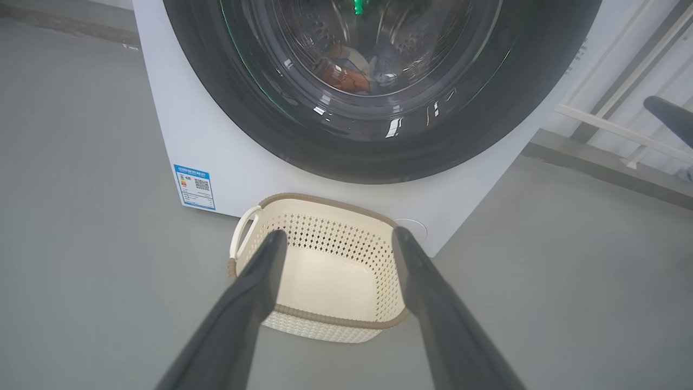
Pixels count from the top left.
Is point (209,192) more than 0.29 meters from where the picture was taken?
yes

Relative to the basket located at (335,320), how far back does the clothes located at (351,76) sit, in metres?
0.116

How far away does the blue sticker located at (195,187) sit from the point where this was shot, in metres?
0.511

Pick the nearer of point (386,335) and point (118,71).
point (386,335)

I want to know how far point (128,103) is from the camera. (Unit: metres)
0.762

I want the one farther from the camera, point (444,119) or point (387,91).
point (387,91)

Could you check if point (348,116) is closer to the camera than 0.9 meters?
yes

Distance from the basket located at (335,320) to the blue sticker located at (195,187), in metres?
0.371

